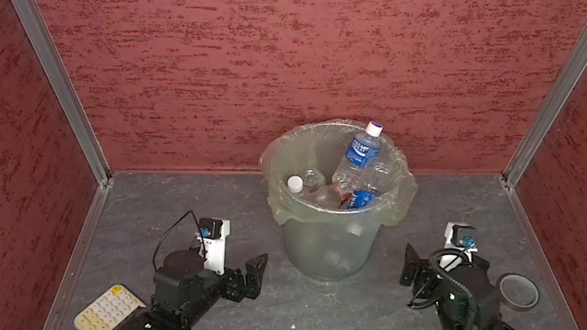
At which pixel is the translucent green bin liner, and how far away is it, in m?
(333, 168), 0.972 m
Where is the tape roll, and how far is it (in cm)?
(518, 291), 100.3 cm
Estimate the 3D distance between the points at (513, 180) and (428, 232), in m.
0.36
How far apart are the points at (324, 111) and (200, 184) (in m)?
0.41
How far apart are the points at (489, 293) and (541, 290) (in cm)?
56.4
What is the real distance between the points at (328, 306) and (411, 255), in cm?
31.8
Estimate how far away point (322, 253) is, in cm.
95.3
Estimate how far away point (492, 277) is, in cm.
102.7
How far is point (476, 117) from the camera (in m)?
1.12
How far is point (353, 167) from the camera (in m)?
0.91
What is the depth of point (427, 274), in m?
0.69
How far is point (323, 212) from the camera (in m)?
0.78
